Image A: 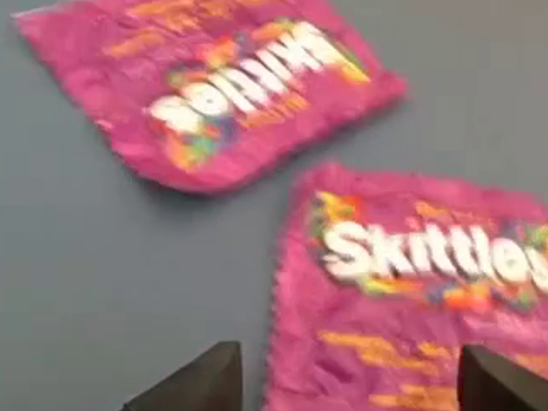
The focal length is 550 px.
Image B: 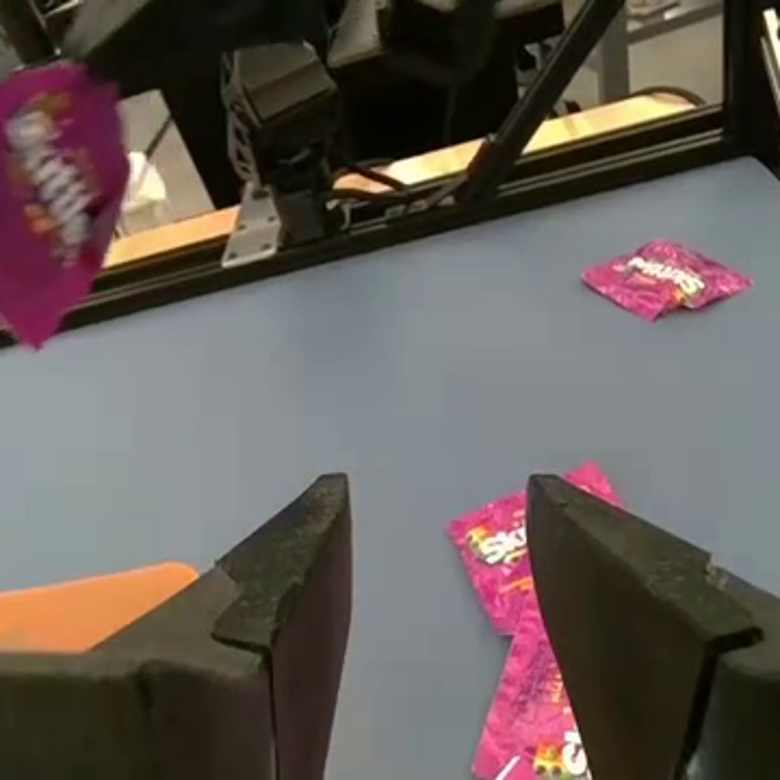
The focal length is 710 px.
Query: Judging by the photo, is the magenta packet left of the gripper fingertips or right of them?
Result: left
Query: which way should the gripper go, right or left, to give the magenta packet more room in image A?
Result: left
